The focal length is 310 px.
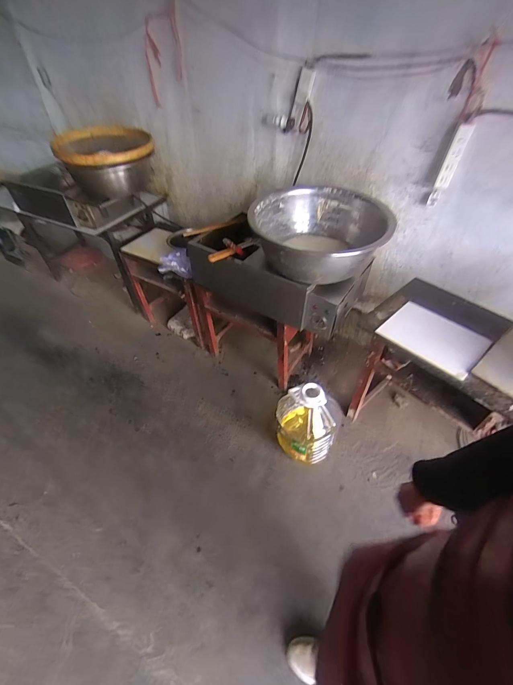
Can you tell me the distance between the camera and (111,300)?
2.33m

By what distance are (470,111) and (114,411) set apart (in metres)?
1.91

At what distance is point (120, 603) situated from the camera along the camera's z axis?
1104 millimetres

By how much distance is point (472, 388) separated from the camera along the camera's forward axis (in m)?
0.95

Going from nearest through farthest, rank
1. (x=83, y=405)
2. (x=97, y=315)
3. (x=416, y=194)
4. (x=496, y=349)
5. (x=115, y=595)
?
(x=496, y=349) → (x=115, y=595) → (x=416, y=194) → (x=83, y=405) → (x=97, y=315)

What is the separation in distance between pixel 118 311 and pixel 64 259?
0.48m

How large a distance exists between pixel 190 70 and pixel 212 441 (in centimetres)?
165.0

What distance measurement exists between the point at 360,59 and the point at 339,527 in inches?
66.43

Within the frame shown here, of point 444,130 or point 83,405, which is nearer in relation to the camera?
point 444,130

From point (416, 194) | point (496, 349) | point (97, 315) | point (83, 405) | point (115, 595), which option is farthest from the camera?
point (97, 315)

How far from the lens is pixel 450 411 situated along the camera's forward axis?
1091mm

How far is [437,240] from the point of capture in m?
1.29

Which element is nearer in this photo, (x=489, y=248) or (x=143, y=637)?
(x=143, y=637)

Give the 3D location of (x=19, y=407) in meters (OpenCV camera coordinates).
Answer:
(-1.271, 0.346, 1.680)

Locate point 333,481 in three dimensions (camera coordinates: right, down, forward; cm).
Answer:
(33.1, 60.1, 135.7)

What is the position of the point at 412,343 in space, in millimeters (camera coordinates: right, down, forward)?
(547, 4, 1101)

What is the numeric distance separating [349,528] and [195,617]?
63.3 centimetres

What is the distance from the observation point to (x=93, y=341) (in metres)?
1.92

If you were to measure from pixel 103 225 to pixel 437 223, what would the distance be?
152.7 cm

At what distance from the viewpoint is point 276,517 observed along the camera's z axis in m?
1.26

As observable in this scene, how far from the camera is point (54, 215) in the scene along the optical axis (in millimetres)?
1794

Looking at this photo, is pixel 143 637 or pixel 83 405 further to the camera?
pixel 83 405

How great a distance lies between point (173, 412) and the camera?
1616mm
